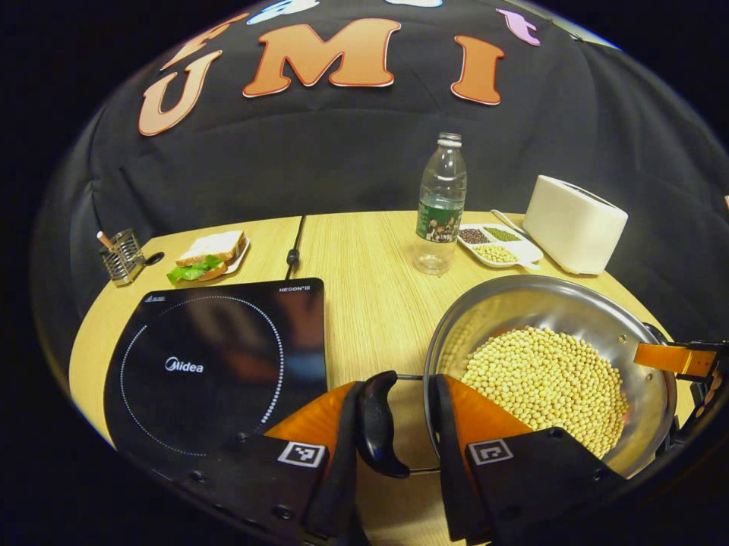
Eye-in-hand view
1. What is the Euclidean distance between the point at (328,399) and the point at (263,120)?
1. 39.6 in
2. 22.8 in
2. 22.8 in
2. What is the Euclidean distance between the point at (307,271) and the point at (576,264)?
1. 41.0 in
2. 17.5 in
3. 26.8 in
4. 11.4 in
2. 17.5 in
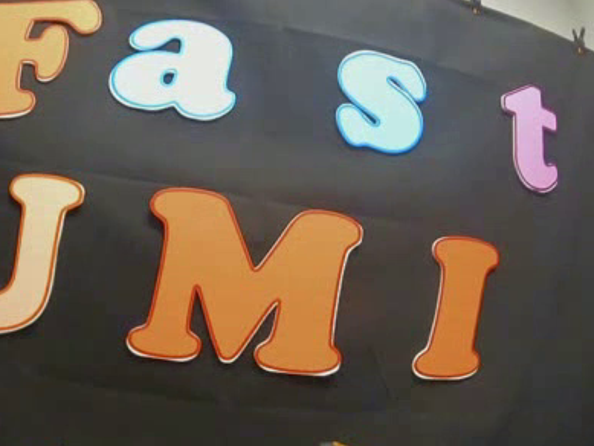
3. What is the Euclidean distance between the point at (142,190) and the point at (167,257)?
1. 5.0 in
2. 9.8 in
3. 19.3 in
1. 5.0 in
4. What is the Euclidean distance between the point at (238,187) and the point at (5,327)?
1. 9.6 in
2. 31.2 in
3. 17.3 in
3. 17.3 in
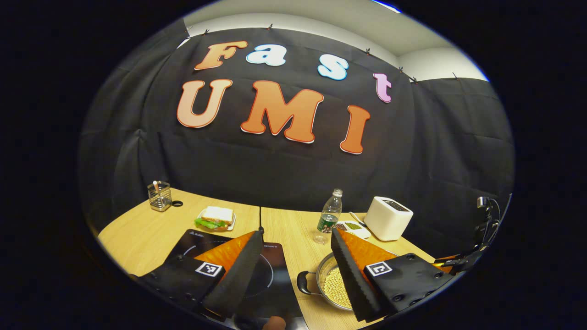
5. What is the Euclidean distance between the point at (287,182) and the point at (326,157)?
1. 2.4 in
2. 4.6 in
3. 8.9 in
3. 8.9 in
6. What is the Euclidean distance between the point at (303,225) and the point at (256,184)?
1. 7.8 in
2. 17.9 in
3. 27.2 in
4. 11.8 in
4. 11.8 in
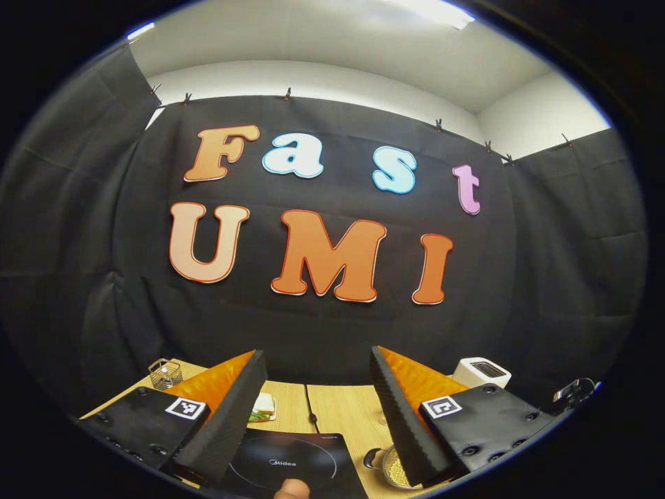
7. What is the Euclidean distance between the point at (246,317) and the point at (296,285)?
1. 14.2 in
2. 7.8 in
3. 25.9 in
2. 7.8 in
8. What is the Euclidean distance between the point at (262,177) and the point at (391,134)?
1. 23.8 in
2. 6.2 in
3. 12.1 in
1. 23.8 in
